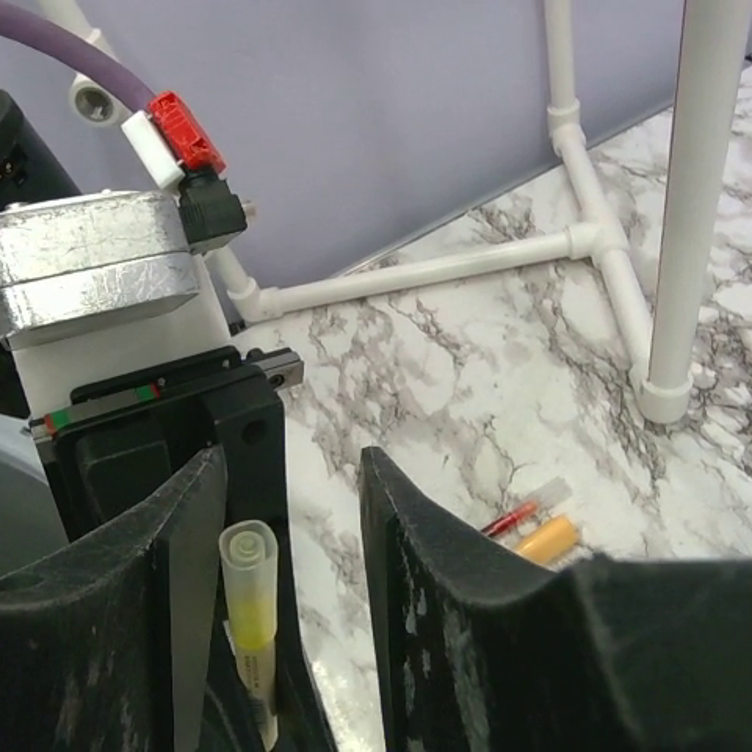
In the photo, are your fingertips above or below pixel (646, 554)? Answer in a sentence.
The fingertips appear above pixel (646, 554) in the photo.

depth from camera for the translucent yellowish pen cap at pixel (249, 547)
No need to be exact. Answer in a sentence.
It's about 13 cm away.

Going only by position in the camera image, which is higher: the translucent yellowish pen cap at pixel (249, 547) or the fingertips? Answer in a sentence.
In the camera image, the fingertips appear higher than the translucent yellowish pen cap at pixel (249, 547).

